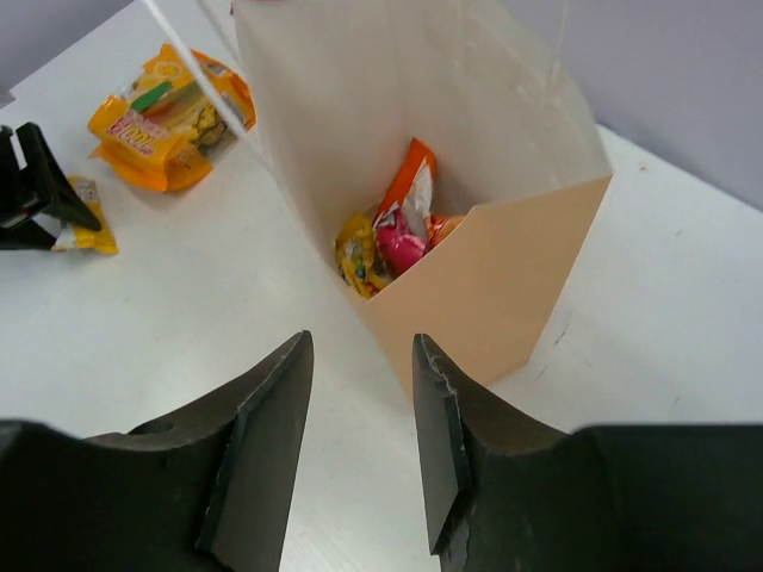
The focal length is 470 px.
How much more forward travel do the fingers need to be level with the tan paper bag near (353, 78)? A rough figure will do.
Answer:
0.24m forward.
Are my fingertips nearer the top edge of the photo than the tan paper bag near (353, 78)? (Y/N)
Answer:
N.
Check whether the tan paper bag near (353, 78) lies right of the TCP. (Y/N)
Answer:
N
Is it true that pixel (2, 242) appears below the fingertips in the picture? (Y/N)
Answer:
N.
